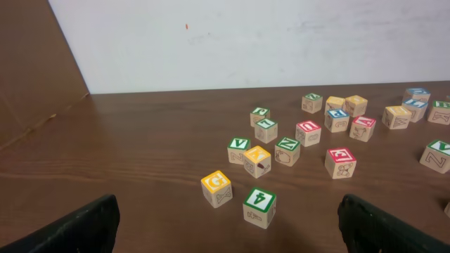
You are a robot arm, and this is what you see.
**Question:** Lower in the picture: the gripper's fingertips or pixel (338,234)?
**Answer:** Pixel (338,234).

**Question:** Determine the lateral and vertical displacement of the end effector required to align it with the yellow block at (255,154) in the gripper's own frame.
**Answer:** 43 millimeters right, then 111 millimeters down.

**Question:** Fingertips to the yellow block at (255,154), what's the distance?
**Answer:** 243 millimeters.

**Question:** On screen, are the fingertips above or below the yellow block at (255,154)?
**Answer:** Below.

